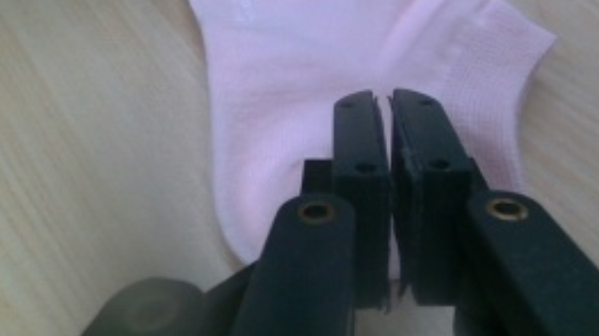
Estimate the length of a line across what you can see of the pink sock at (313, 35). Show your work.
Actual size ~ 9.0 cm
Opposite edges: (208, 54), (501, 2)
Apparent size = sqrt((501 - 208)**2 + (54 - 2)**2) = 298 px
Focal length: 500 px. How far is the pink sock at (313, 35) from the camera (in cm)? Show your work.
Distance from the camera = focal length * actual size / apparent size = 500 * 9.0 / 298 = 15.1 cm
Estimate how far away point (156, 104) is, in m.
0.14
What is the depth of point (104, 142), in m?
0.14
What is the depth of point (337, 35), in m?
0.15
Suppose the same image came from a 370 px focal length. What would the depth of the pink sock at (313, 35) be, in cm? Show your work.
Distance from the camera = focal length * actual size / apparent size = 370 * 9.0 / 298 = 11.2 cm
